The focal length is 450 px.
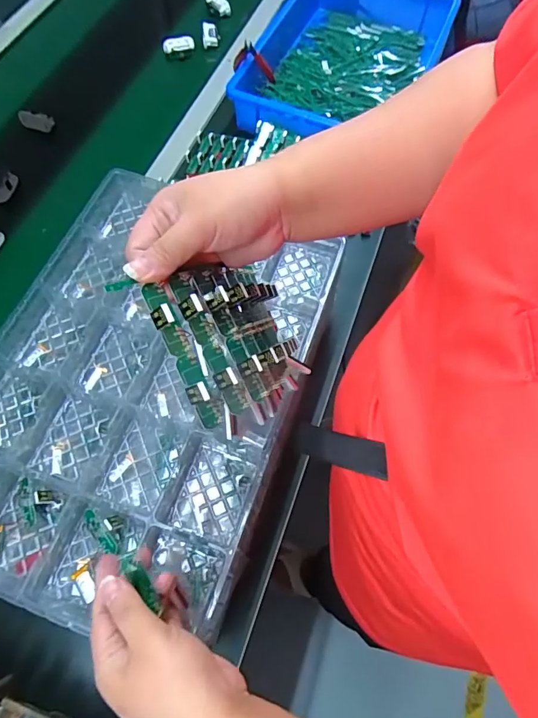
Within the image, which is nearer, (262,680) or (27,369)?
(27,369)

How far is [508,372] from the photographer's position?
178 mm

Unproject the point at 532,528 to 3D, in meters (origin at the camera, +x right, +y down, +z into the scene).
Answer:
(0.089, 0.057, 0.155)

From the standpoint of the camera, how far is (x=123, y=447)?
0.45 metres

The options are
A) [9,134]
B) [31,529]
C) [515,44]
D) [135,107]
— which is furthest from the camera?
[135,107]

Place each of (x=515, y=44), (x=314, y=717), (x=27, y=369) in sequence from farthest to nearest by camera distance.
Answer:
1. (x=314, y=717)
2. (x=27, y=369)
3. (x=515, y=44)

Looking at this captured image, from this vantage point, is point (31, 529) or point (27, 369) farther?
point (27, 369)

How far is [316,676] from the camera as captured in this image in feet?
3.88

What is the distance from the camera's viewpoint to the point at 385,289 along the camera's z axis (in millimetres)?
1189

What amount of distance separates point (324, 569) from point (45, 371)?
2.839ft

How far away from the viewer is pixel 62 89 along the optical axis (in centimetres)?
78.4

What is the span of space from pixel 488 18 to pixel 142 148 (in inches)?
43.61

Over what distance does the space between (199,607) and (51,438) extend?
218mm

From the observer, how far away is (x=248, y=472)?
0.44 m

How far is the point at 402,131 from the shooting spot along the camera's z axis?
297 millimetres

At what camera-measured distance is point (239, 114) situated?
745 millimetres

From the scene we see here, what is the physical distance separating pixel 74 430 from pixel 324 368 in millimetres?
338

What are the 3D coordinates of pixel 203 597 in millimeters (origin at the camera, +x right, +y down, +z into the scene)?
(-58, 210, 399)

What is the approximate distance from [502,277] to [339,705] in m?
1.32

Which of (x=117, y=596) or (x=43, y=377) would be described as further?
(x=43, y=377)

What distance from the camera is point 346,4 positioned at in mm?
904

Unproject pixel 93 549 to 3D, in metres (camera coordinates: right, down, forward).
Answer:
(-0.162, 0.175, 0.416)

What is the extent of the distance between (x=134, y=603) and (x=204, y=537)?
0.431 ft
